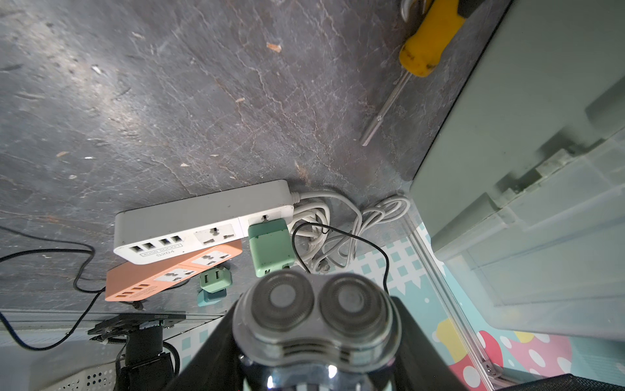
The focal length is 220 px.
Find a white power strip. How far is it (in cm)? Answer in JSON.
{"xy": [202, 223], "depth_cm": 20.1}
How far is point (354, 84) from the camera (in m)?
0.171
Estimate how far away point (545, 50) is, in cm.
13.2
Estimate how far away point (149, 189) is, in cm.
18.3
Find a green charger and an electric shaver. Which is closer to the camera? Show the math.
Green charger: at (270, 245), depth: about 22.2 cm
Electric shaver: at (312, 305), depth: about 6.4 cm
Depths: 6.4 < 22.2
Closer: electric shaver
